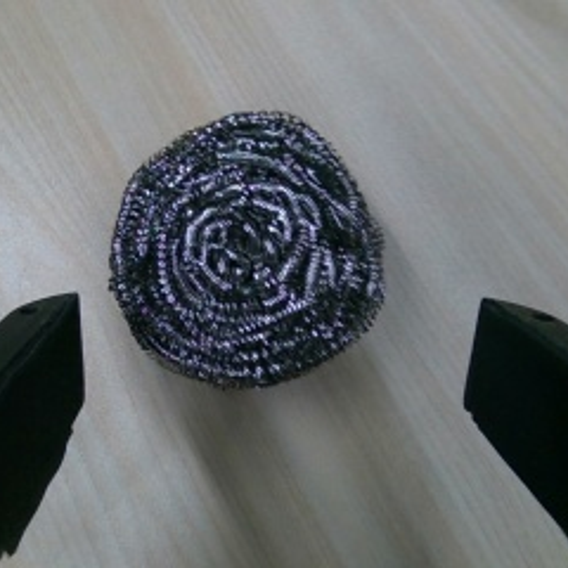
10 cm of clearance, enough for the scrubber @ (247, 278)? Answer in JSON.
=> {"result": true}
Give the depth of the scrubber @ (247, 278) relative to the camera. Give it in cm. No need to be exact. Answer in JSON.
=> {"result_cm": 10}
